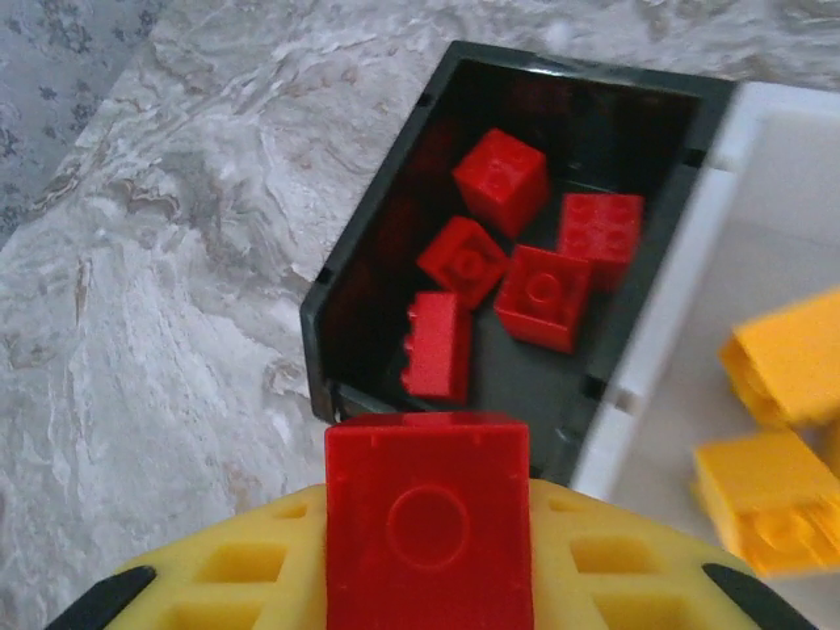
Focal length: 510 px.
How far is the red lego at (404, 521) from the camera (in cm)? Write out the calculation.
Physical size ≈ 2.6 cm
Edges: (327, 521), (528, 521)
Size in pixels = 528 - 327 = 201 px
Depth = focal length × physical size / size in pixels = 510 × 2.6 / 201 = 6.6 cm
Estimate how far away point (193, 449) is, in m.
0.30
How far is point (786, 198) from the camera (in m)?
0.21
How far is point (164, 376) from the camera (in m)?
0.32
